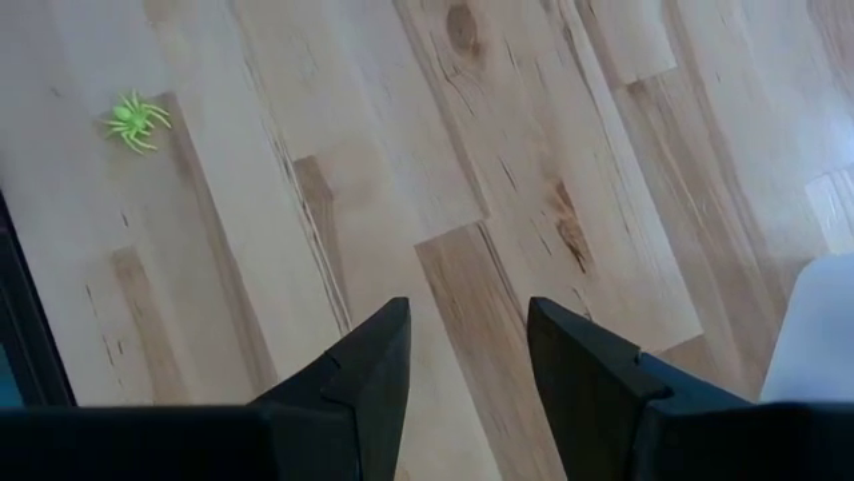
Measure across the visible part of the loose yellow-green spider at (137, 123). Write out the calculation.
True size ≈ 2.5 cm
Edge pixels: (125, 143), (151, 102)
Size in the image = √((151 - 125)² + (143 - 102)²) = 49 px
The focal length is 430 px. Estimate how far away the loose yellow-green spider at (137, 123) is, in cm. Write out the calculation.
Depth = focal length · true size / size in the image = 430 · 2.5 / 49 = 21.9 cm
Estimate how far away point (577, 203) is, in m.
0.236
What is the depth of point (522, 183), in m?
0.234
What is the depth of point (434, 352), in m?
0.226
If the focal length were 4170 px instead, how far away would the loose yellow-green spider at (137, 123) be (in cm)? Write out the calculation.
Depth = focal length · true size / size in the image = 4170 · 2.5 / 49 = 212.8 cm
